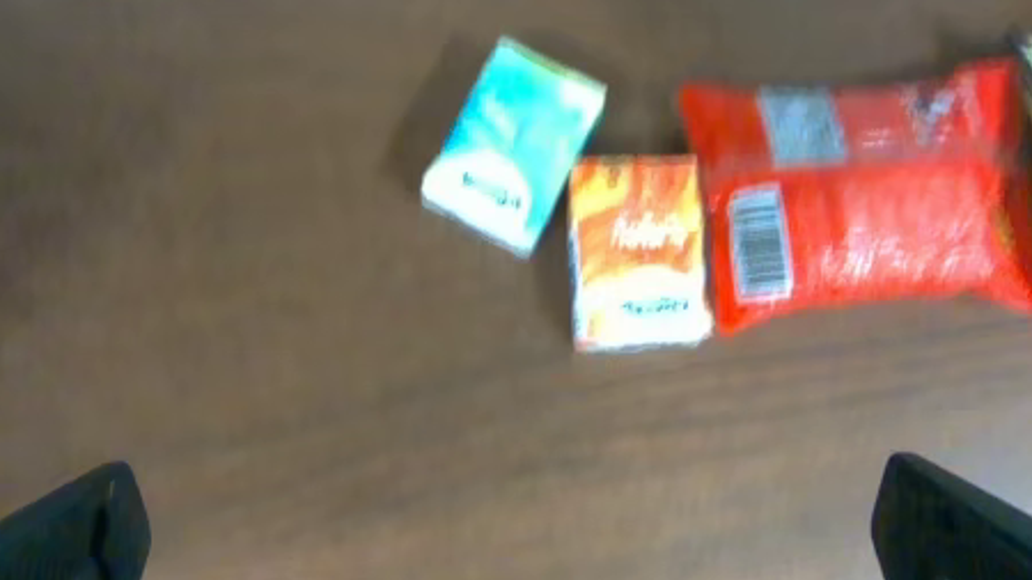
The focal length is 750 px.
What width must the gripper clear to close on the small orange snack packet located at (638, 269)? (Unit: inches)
2.1
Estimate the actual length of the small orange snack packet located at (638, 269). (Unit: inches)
3.1
